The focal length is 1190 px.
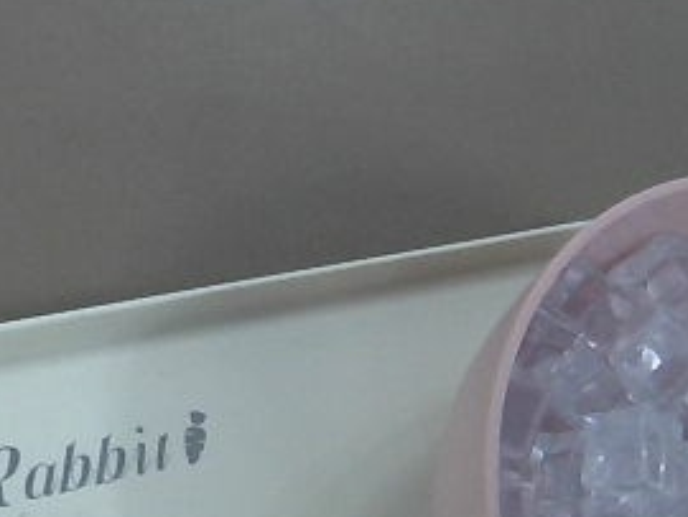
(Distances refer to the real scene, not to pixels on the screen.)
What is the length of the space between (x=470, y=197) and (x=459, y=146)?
20 mm

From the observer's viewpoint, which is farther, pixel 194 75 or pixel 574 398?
pixel 194 75

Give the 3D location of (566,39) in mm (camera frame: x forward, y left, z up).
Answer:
(490, -86, 85)

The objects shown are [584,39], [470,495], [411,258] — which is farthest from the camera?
[584,39]

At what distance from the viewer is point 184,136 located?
407mm

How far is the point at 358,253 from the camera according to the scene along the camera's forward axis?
42.0 cm

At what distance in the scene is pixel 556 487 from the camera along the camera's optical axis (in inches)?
13.95

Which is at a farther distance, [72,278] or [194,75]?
[194,75]

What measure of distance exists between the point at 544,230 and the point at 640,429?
10.3 cm

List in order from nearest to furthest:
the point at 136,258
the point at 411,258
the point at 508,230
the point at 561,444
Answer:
the point at 561,444
the point at 136,258
the point at 411,258
the point at 508,230

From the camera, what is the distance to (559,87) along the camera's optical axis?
48.0cm

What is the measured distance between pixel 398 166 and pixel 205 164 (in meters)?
0.074

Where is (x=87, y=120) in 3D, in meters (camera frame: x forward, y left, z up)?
(0.393, 0.085, 0.046)

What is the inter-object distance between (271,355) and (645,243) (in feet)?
0.399

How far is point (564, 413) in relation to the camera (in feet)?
1.180

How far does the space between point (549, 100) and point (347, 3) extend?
0.287 ft

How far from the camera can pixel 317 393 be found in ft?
1.294

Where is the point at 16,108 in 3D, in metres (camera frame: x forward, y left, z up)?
(0.384, 0.107, 0.050)

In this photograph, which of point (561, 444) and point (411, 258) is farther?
point (411, 258)

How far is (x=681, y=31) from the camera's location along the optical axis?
515mm

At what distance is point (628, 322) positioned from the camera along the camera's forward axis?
1.231 feet

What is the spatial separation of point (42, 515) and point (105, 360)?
5.3 cm

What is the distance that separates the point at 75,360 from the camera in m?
0.364
